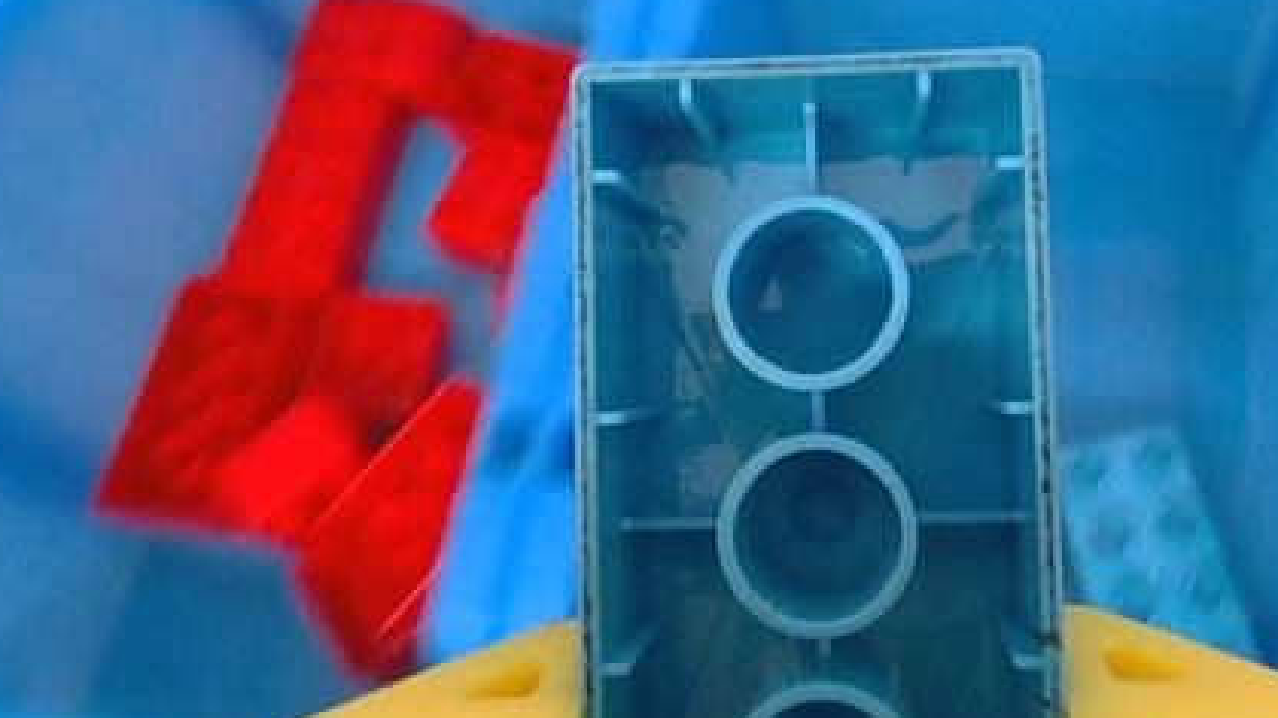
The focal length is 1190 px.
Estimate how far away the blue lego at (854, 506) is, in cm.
7.6
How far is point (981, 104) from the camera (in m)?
0.083
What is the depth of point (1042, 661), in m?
0.073
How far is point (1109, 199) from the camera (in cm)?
32.8
